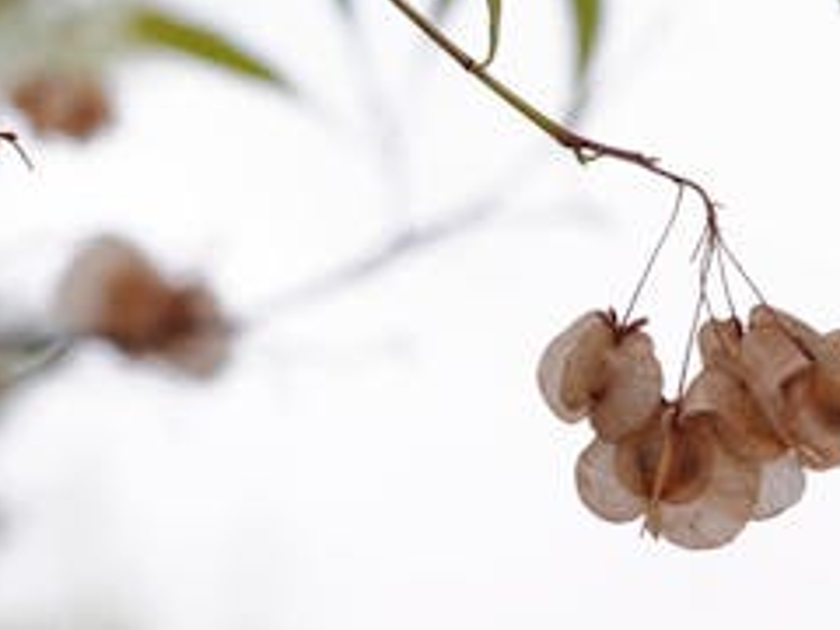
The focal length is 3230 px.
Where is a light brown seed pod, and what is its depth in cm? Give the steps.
Position in the image: (141, 309)
Endpoints: (68, 271), (229, 351)
Apparent span = √((229 − 68)² + (351 − 271)²) = 180 px
Actual span ≈ 2.4 cm
Depth = focal length × actual span ÷ apparent span = 3230 × 2.4 ÷ 180 = 43.1 cm
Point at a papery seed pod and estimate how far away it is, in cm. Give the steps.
Position in the image: (673, 481)
Endpoints: (579, 463), (785, 498)
Apparent span = √((785 − 579)² + (498 − 463)²) = 209 px
Actual span ≈ 2.0 cm
Depth = focal length × actual span ÷ apparent span = 3230 × 2.0 ÷ 209 = 30.9 cm
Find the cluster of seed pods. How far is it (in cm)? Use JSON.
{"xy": [726, 418], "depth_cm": 30.4}
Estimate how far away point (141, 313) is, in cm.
42.2
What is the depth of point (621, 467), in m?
0.306
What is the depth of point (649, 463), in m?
0.304
